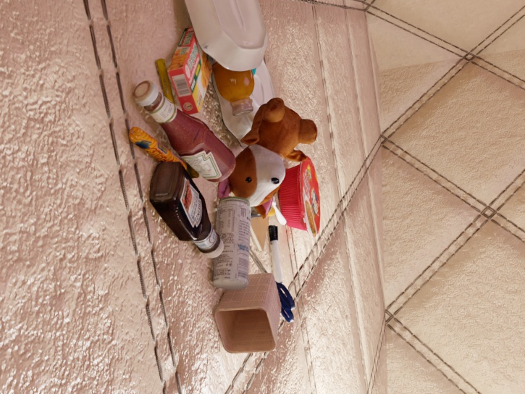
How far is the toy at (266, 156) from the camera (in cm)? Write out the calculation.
Edge pixels: (295, 111), (236, 197)
Actual size ~ 18.1 cm
Size in pixels = sqrt((295 - 236)**2 + (197 - 111)**2) = 104 px
Focal length ~ 660 px
Distance from the camera = focal length * actual size / size in pixels = 660 * 18.1 / 104 = 114.9 cm
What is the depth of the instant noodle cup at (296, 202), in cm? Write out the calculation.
Edge pixels: (307, 158), (314, 236)
Actual size ~ 18.2 cm
Size in pixels = sqrt((314 - 307)**2 + (236 - 158)**2) = 78 px
Distance from the camera = focal length * actual size / size in pixels = 660 * 18.2 / 78 = 154.0 cm
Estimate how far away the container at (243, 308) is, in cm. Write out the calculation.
Edge pixels: (250, 274), (250, 352)
Actual size ~ 13.1 cm
Size in pixels = 352 - 274 = 78 px
Distance from the camera = focal length * actual size / size in pixels = 660 * 13.1 / 78 = 110.8 cm
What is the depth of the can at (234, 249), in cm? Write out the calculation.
Edge pixels: (234, 196), (228, 289)
Actual size ~ 15.3 cm
Size in pixels = sqrt((234 - 228)**2 + (289 - 196)**2) = 93 px
Distance from the camera = focal length * actual size / size in pixels = 660 * 15.3 / 93 = 108.6 cm
